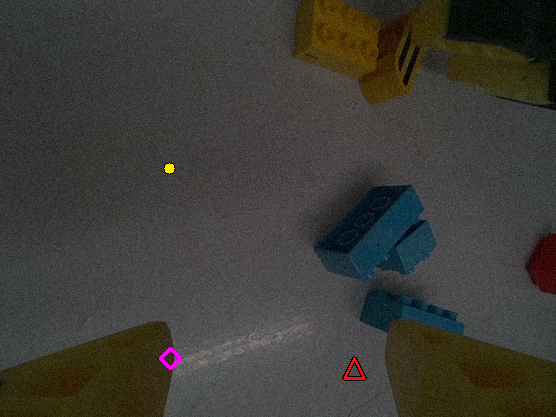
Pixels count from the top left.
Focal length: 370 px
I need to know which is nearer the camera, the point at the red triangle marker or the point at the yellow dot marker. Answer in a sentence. Measured from the camera, the closer of the point at the red triangle marker and the point at the yellow dot marker is the point at the yellow dot marker.
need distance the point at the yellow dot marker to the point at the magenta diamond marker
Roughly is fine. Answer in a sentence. The distance separating the point at the yellow dot marker and the point at the magenta diamond marker is roughly 4 in.
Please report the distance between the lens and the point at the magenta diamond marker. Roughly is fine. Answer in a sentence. The photo places the point at the magenta diamond marker at a depth of 4 in.
